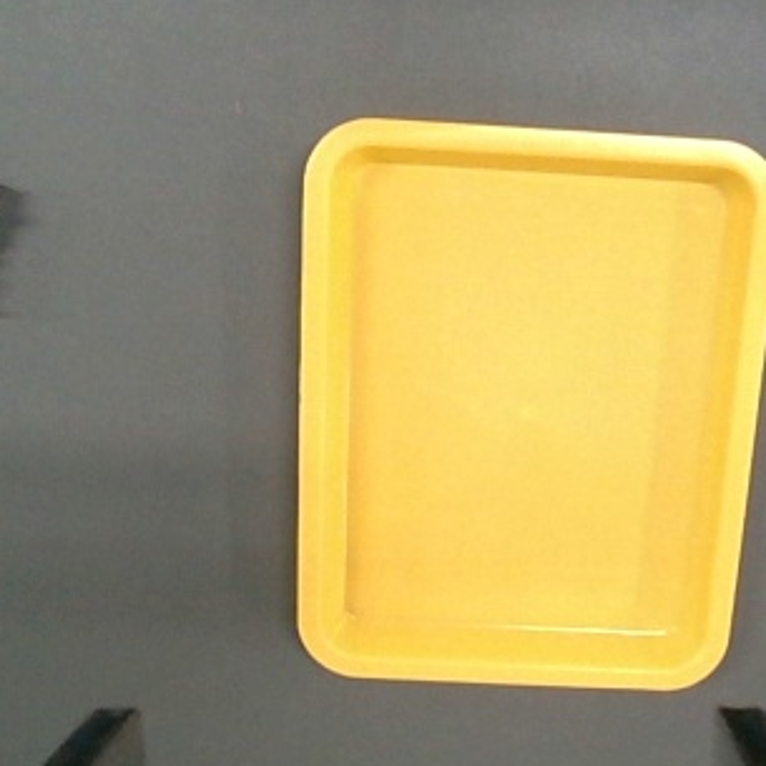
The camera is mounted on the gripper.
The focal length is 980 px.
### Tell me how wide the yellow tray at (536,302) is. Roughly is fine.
26 cm

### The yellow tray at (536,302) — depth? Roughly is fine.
58 cm

